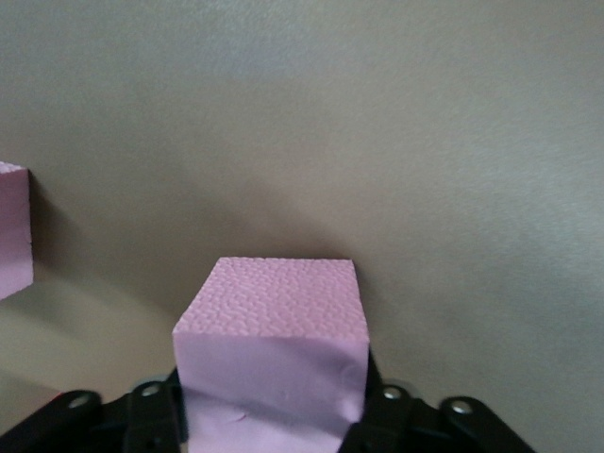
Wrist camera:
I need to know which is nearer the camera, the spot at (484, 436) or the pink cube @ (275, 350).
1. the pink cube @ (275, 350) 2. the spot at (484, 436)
2.
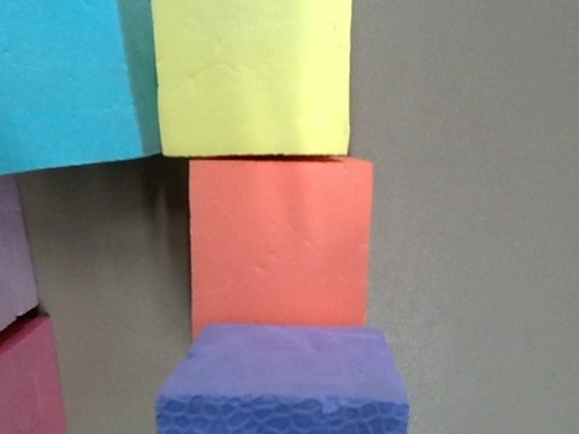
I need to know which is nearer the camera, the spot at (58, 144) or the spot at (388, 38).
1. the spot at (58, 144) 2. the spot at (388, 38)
1.
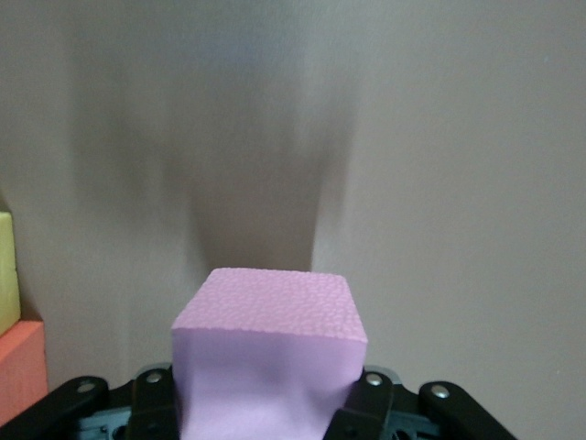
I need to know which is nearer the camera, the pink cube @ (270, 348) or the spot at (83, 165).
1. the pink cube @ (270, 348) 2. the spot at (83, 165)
1.
